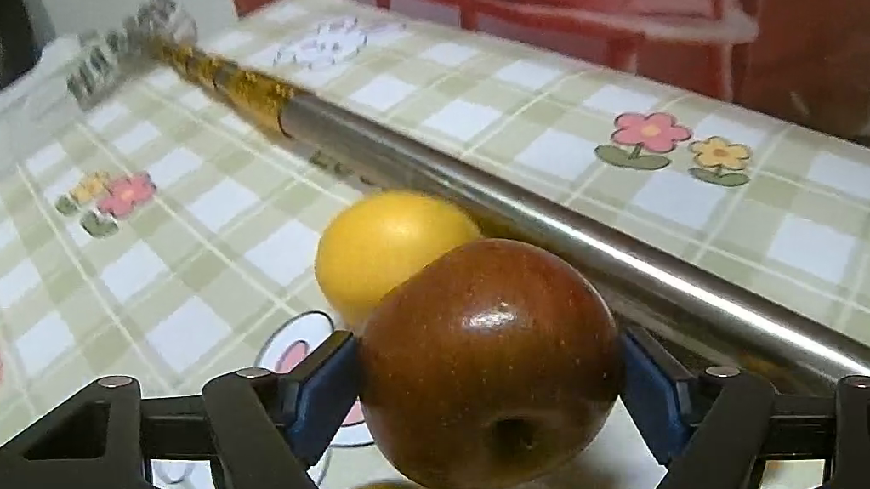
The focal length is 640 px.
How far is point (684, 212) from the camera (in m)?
0.274
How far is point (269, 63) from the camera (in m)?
0.448
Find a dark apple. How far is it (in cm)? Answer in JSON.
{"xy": [491, 361], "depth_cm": 11.5}
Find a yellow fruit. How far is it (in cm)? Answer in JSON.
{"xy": [392, 234], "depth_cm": 21.4}
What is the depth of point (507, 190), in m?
0.257
